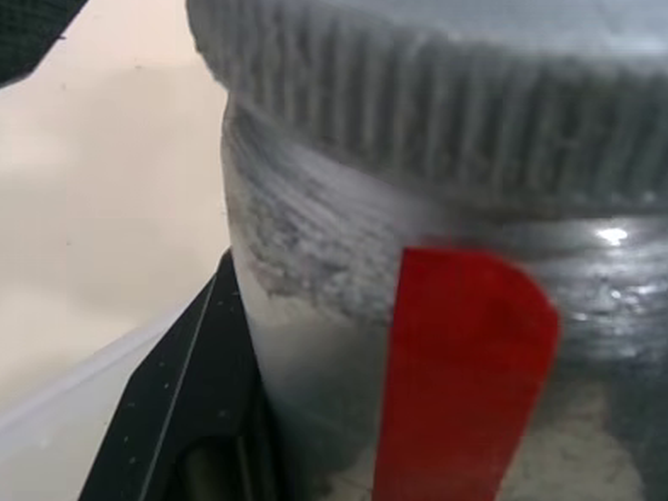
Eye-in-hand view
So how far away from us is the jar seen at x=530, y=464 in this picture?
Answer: 2.2 inches
